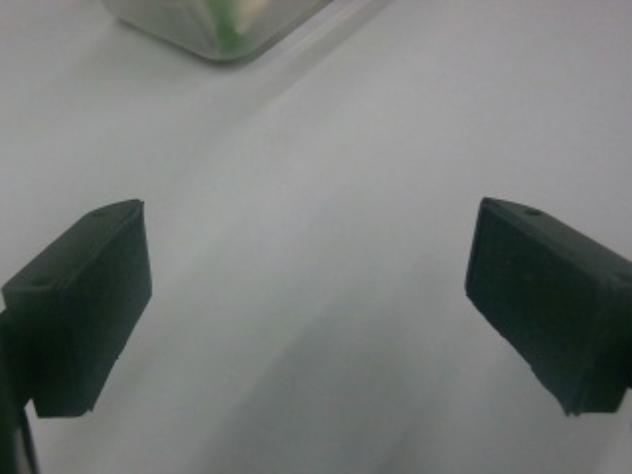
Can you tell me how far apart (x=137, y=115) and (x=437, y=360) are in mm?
179

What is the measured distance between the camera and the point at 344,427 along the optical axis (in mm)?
117

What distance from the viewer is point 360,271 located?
14.5 centimetres

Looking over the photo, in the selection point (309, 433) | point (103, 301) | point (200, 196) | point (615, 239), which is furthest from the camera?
point (200, 196)

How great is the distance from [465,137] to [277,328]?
106mm

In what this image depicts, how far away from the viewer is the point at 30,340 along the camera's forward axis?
0.216 feet

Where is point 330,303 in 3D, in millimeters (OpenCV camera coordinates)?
(4, 21, 139)

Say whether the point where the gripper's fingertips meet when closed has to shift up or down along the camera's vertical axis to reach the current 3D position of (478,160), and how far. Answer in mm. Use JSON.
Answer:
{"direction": "up", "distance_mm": 31}

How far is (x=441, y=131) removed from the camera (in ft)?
0.58

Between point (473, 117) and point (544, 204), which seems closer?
point (544, 204)

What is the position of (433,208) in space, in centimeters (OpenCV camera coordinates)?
(4.1, -1.0, 15.6)

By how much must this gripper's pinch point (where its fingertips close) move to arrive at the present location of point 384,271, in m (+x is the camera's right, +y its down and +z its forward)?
(0.022, 0.009, 0.032)

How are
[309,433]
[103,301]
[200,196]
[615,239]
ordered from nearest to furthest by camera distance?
[103,301] → [309,433] → [615,239] → [200,196]

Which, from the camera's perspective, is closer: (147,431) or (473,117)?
(147,431)

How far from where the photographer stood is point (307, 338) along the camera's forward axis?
0.13m

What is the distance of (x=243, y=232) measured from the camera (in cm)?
16.0

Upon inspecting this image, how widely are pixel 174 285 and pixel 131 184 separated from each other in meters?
0.06

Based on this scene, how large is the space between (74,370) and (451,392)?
0.312 ft

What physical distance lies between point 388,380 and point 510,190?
0.269 ft

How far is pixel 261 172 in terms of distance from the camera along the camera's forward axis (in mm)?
176

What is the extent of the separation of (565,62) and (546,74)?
0.039 feet

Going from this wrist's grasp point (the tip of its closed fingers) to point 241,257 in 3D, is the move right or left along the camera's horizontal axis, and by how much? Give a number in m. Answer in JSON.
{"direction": "left", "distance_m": 0.027}

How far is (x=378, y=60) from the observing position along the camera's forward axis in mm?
211

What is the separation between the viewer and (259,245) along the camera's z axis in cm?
15.5

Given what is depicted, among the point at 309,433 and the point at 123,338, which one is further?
the point at 309,433

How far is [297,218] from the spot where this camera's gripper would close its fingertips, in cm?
5.0

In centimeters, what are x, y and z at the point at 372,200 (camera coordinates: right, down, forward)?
(2.0, -1.4, 16.1)
